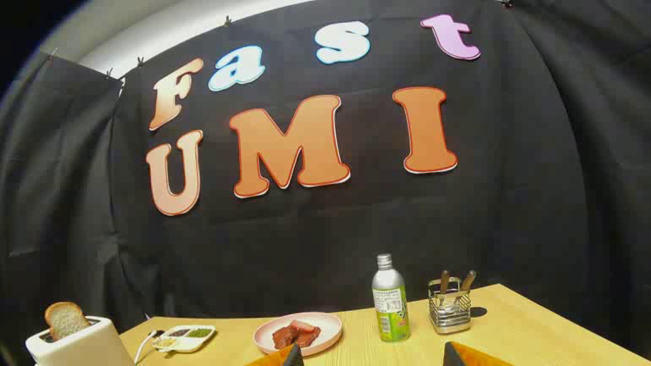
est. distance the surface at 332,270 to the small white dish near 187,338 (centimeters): 47
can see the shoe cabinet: 0
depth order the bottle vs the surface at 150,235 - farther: surface at 150,235
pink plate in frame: 1
